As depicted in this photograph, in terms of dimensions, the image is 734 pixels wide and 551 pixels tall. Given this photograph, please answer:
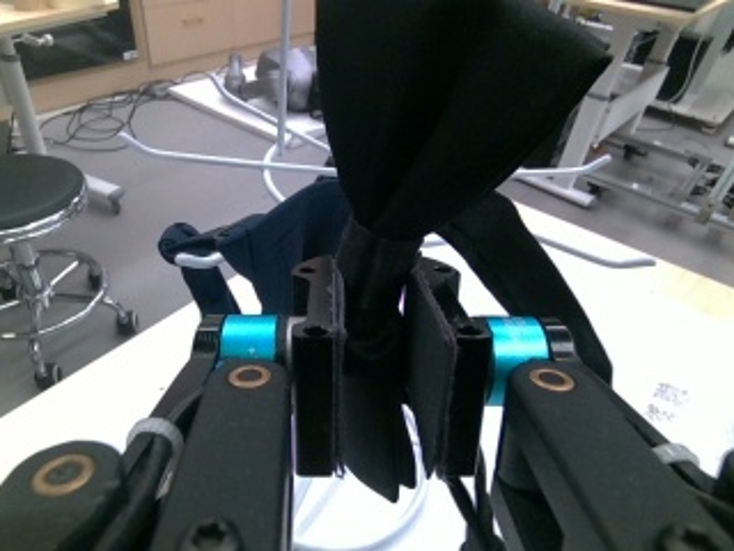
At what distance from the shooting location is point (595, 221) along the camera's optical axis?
6.435 feet

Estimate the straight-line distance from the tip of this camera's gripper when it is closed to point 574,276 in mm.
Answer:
464

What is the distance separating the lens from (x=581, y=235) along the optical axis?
61.9cm

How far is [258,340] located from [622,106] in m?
2.252

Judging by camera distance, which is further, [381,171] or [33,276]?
[33,276]

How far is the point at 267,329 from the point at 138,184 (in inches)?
74.20

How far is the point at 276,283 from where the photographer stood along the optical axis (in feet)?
0.494

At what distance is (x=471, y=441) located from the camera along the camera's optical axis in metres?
0.083

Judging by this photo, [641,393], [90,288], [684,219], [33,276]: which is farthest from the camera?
[684,219]

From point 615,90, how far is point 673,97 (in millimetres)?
1318

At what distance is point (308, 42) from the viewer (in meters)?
3.036

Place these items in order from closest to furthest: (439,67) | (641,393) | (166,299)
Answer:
1. (439,67)
2. (641,393)
3. (166,299)

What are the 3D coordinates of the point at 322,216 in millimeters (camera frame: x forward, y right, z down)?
(150, -14, -18)

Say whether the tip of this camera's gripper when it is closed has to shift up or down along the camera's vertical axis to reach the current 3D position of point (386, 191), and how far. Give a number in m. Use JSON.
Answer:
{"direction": "up", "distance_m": 0.021}

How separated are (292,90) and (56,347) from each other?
1526 mm

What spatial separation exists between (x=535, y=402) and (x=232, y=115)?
2.394m

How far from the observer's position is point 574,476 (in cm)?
5.5

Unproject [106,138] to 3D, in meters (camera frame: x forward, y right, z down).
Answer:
(2.006, -1.099, -0.577)

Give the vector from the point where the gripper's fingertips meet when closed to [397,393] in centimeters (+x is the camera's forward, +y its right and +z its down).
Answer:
(-1.6, 0.6, 1.6)

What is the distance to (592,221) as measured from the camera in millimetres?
1960

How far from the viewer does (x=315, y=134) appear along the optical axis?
2161mm

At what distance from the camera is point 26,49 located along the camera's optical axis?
1950 mm

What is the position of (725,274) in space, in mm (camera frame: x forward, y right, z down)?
(1776, 1203, -4)

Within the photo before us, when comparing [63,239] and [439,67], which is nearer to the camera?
[439,67]

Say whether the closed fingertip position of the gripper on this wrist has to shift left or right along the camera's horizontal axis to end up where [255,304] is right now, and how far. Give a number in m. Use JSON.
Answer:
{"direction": "left", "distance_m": 0.103}

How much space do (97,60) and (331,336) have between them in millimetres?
2700

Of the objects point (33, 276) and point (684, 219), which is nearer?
point (33, 276)
